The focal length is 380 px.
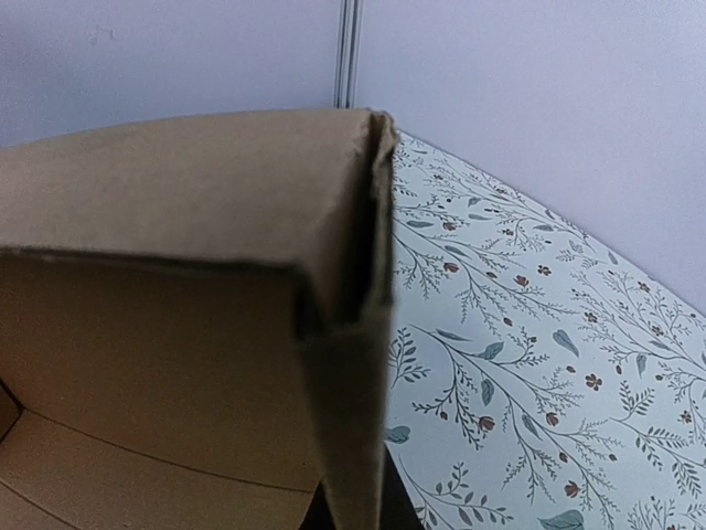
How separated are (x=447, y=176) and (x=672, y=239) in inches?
12.80

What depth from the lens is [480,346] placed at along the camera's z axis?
283 millimetres

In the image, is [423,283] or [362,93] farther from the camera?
[362,93]

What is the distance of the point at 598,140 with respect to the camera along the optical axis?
38.9cm

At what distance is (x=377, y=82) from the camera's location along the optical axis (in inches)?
26.18

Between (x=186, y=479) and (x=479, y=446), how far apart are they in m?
0.18

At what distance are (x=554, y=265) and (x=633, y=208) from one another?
0.481 feet

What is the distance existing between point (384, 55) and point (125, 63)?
1.485 feet

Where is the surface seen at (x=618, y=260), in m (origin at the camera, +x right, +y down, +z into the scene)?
(0.335, -0.004, 0.397)

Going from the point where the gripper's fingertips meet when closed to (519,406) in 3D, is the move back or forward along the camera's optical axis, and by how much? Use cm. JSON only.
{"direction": "forward", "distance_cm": 14.6}

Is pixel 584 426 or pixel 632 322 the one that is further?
pixel 632 322

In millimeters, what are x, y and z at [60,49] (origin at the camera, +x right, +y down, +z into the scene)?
(-433, -314, 371)

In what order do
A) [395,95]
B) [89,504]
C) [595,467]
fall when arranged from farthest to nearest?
1. [395,95]
2. [595,467]
3. [89,504]

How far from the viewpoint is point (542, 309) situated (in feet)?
1.04

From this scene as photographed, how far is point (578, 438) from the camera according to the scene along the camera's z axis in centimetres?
21.6

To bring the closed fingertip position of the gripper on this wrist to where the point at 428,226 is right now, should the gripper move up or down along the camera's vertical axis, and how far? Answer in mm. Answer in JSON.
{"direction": "up", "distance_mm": 92}

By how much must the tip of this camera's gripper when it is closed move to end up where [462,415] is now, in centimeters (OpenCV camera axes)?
(7.2, 5.1, 14.1)

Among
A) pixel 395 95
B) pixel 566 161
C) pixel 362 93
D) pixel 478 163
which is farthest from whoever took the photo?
pixel 362 93

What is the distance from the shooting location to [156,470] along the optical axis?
6.54 inches

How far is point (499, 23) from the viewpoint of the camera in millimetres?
431

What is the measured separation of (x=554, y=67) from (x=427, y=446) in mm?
465

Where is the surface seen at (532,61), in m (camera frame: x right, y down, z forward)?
(0.239, -0.271, 0.418)

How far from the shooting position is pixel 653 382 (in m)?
0.25

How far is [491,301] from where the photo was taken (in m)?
0.32

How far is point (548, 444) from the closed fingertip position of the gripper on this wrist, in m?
0.19

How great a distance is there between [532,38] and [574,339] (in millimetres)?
387

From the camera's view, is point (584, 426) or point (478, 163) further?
point (478, 163)
